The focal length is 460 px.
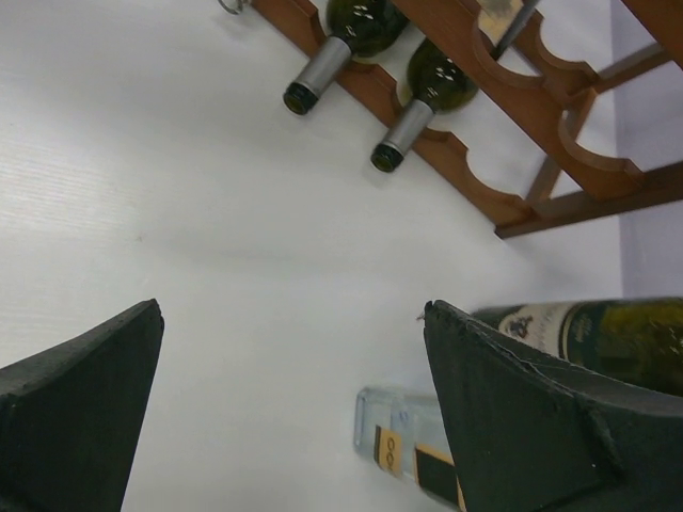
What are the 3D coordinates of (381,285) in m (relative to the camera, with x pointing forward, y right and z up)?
(0.442, 0.036, -0.028)

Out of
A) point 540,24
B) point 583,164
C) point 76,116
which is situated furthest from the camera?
point 540,24

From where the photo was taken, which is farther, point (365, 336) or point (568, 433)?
point (365, 336)

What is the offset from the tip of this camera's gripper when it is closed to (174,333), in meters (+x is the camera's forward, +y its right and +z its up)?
(0.204, -0.116, -0.044)

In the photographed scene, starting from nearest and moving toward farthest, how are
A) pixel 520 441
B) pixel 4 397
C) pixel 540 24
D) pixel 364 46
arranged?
pixel 4 397 < pixel 520 441 < pixel 364 46 < pixel 540 24

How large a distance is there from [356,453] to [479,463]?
0.323m

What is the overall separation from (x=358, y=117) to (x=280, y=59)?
92 mm

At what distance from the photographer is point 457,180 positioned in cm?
48.4

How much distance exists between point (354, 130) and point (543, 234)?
25.4cm

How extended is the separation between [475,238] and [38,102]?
0.420 meters

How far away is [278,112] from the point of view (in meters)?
0.419

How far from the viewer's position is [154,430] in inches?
13.24

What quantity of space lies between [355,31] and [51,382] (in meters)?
0.403

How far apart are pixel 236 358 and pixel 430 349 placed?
10.19 inches

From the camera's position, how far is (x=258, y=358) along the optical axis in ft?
1.246

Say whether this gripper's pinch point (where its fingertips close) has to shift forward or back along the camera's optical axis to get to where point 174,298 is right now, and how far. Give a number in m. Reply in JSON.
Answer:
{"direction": "forward", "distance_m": 0.208}

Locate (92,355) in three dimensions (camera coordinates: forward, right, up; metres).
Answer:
(0.093, -0.053, -0.021)

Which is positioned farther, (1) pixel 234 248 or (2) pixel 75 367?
(1) pixel 234 248

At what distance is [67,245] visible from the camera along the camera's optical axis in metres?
0.327

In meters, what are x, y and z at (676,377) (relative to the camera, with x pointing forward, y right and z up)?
(0.309, 0.209, -0.076)

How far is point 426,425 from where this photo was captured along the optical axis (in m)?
0.321

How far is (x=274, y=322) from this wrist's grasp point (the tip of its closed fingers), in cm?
24.8

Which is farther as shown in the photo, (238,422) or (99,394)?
(238,422)

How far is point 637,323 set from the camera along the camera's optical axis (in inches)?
13.04

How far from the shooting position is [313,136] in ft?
1.417

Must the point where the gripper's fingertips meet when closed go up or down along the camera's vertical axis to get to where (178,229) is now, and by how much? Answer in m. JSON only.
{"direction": "up", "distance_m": 0.039}

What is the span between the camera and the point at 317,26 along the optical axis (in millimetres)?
412
